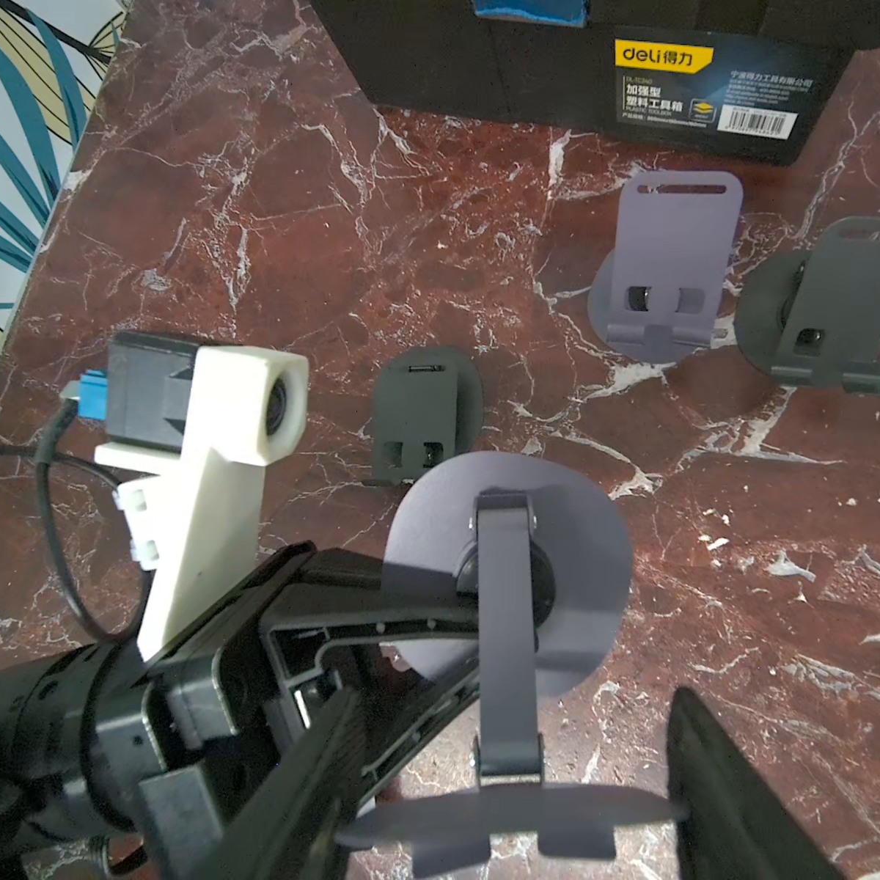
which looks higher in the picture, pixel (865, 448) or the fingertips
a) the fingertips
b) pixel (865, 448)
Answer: b
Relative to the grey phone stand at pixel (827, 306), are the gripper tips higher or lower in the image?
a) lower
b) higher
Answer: a
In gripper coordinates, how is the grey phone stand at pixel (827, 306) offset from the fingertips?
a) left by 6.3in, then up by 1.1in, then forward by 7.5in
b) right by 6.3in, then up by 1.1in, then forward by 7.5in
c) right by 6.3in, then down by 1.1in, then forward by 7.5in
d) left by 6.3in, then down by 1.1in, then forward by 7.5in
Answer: b
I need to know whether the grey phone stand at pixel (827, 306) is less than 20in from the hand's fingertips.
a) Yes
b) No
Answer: a
